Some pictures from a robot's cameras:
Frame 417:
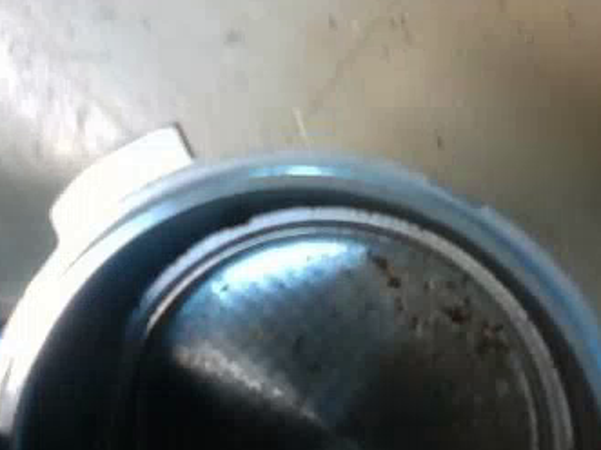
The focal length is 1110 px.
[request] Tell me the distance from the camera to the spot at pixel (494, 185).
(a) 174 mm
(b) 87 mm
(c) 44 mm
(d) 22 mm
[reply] a
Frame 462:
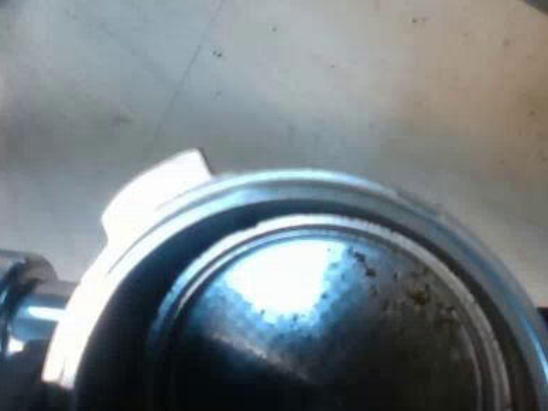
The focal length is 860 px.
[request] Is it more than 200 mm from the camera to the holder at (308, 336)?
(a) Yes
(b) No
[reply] b
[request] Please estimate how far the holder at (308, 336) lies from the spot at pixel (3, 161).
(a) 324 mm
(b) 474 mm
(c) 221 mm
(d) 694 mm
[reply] c
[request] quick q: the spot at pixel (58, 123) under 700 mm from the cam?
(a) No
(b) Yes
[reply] b
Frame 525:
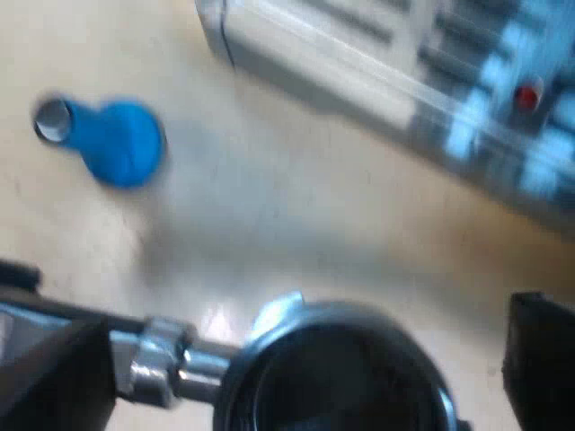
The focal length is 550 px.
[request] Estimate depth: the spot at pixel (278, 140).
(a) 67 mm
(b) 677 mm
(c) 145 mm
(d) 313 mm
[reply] d
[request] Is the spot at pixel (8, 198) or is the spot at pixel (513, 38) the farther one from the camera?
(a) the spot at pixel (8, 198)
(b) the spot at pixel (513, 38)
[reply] a
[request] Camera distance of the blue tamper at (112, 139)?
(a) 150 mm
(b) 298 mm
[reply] b
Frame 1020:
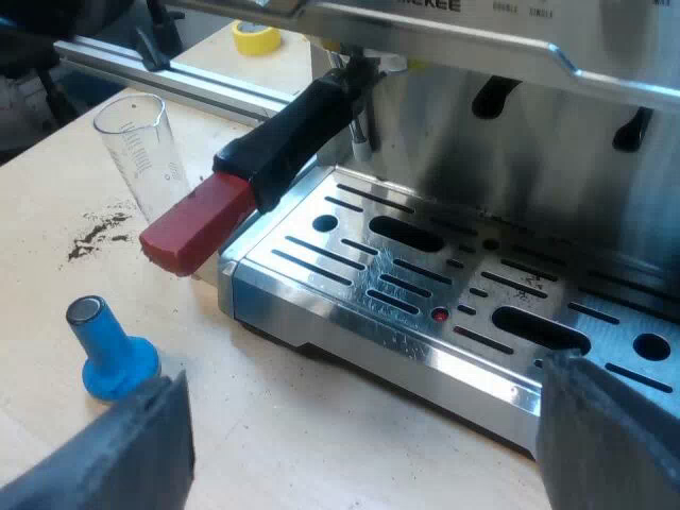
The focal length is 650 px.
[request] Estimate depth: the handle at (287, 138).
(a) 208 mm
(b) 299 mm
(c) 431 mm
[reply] b
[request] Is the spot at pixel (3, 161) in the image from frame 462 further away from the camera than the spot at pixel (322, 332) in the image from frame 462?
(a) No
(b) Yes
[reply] b
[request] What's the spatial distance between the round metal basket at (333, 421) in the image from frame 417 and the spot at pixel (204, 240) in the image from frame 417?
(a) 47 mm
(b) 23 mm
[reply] b
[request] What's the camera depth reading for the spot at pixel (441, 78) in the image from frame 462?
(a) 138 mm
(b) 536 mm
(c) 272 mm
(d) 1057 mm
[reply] c
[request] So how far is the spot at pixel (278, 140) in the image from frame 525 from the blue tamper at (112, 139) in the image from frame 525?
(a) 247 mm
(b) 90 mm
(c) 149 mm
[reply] b
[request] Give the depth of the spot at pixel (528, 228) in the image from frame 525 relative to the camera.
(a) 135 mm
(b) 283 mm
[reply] b
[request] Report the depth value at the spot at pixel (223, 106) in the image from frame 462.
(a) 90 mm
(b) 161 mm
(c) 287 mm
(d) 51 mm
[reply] c
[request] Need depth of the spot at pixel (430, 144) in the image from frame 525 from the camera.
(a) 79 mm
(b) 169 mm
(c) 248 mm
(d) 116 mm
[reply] c
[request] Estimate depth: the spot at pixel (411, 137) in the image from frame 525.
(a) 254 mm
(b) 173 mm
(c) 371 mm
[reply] a
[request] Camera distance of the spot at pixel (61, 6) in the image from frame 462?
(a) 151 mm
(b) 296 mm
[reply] b
